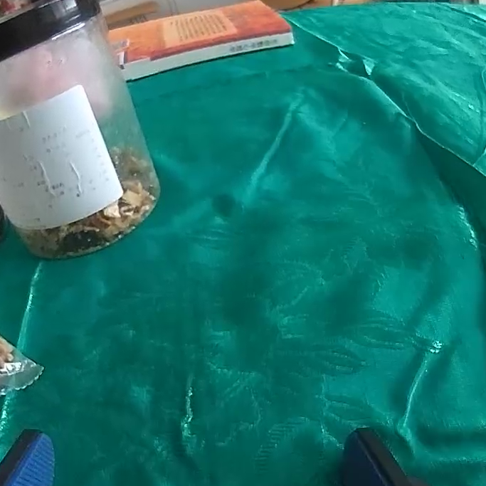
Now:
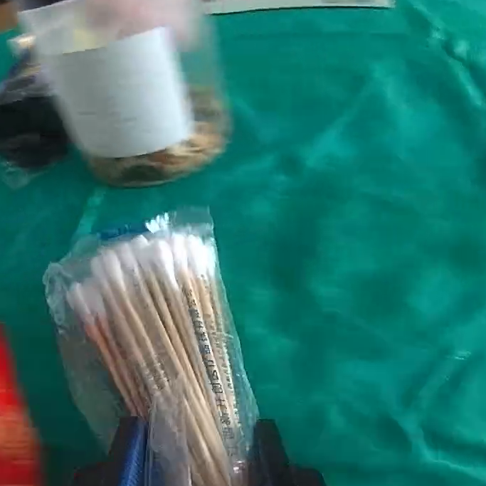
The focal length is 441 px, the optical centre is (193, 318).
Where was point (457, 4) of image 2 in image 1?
[355, 27]
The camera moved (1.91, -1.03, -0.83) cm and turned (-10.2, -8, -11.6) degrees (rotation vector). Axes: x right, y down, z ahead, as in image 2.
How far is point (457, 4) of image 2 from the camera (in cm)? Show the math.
In image 1: (355, 27)
Lens distortion: too large to triangulate
Depth by eye ≈ 29.2 cm
